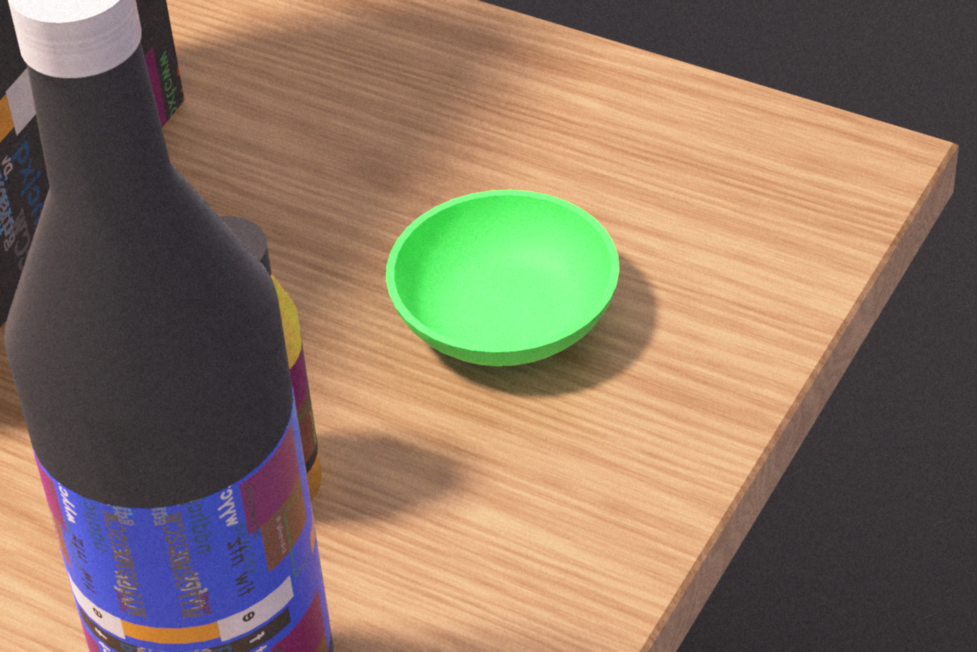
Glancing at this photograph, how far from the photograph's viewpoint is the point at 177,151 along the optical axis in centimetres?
98.9

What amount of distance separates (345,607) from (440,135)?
24.8cm

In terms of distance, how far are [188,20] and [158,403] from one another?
455mm

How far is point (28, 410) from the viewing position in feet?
2.127

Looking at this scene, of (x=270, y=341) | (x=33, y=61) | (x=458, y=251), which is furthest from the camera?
(x=458, y=251)

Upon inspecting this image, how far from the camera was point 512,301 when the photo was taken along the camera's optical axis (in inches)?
35.86

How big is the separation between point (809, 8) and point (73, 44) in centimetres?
86.9

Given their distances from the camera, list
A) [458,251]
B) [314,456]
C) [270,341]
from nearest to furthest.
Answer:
[270,341]
[314,456]
[458,251]

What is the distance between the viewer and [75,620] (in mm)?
817

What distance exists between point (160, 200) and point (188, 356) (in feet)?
0.142

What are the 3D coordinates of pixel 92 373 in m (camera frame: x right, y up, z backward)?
(-0.104, -0.013, -0.624)

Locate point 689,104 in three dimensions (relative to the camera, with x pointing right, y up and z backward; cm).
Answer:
(8.4, 9.3, -99.4)

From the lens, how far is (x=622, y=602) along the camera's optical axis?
0.811 metres

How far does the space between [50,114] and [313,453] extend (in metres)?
0.275

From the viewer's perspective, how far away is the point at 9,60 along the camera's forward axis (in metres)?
0.875

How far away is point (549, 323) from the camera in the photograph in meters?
0.902

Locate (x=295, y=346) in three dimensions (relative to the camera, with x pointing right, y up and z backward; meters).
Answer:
(-0.065, -0.007, -0.800)

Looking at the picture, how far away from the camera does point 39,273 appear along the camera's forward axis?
0.624m

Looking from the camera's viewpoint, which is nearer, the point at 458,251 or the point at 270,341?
the point at 270,341

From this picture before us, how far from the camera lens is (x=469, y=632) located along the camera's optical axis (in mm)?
805

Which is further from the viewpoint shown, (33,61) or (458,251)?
(458,251)

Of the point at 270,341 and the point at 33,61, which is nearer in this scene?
the point at 33,61

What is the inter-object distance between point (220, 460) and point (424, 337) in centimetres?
23.3
